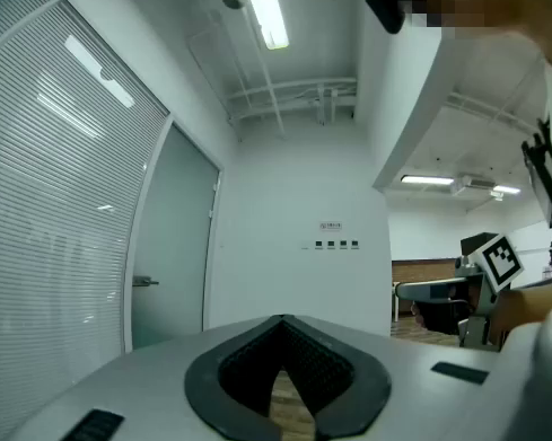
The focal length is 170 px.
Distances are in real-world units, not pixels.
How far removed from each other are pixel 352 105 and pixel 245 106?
1.556 m

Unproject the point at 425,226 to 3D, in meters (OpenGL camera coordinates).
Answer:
(3.852, -0.074, -3.585)

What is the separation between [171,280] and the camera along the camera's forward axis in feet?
4.033

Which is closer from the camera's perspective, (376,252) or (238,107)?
(376,252)

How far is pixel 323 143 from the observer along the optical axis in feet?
7.038

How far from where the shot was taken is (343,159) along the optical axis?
200.9 centimetres

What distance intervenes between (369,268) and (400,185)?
3.065 metres

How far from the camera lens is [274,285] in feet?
5.583

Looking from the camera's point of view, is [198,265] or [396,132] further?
[198,265]

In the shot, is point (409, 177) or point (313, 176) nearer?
point (313, 176)

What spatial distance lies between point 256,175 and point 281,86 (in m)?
1.202

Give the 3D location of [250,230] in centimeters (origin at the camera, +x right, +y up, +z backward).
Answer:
(-30.1, -11.6, -195.2)

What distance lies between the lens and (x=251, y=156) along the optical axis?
232.7 centimetres

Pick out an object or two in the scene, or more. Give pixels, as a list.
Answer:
- blinds [47,196]

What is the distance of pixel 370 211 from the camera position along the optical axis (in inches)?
68.60

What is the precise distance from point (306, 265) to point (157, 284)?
4.488 ft

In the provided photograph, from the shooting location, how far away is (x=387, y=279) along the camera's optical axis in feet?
4.869

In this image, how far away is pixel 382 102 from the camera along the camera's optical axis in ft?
4.211
